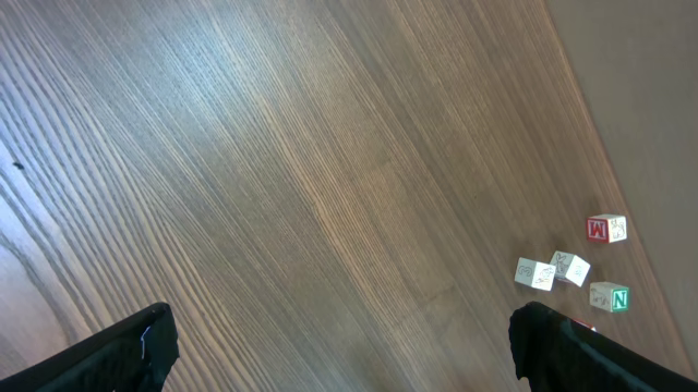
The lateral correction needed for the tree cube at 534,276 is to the right.
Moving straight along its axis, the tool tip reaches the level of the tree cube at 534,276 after 25.6 centimetres.
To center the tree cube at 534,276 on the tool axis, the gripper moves 21.4 centimetres right and 19.0 centimetres down.
